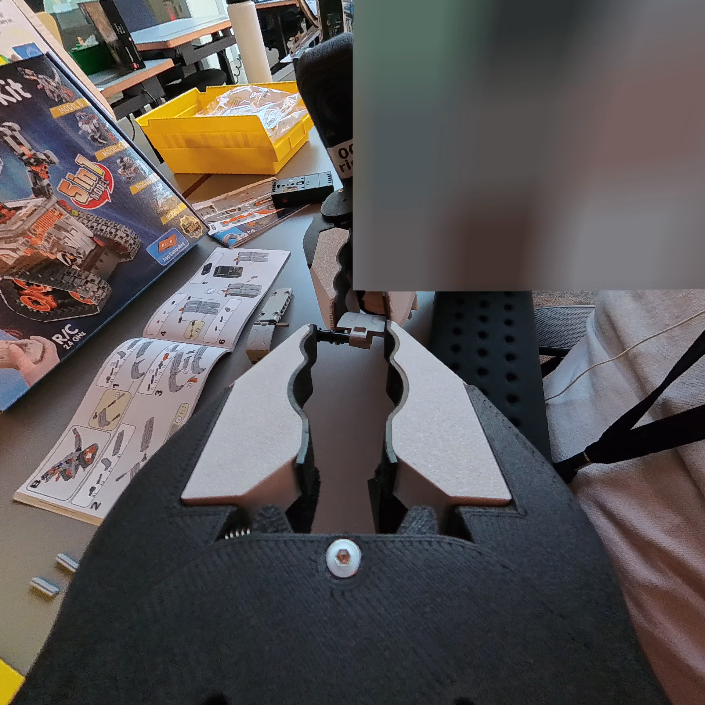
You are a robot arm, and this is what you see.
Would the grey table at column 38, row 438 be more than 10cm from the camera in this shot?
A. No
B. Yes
B. Yes
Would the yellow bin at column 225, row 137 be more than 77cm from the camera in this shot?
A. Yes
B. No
B. No
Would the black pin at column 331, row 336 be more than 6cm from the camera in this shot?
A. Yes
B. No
A. Yes
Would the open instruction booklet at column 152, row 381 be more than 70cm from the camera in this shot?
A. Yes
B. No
B. No
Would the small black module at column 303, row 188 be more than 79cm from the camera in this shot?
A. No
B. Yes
A. No
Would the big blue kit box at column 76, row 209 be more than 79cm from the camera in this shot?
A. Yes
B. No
B. No
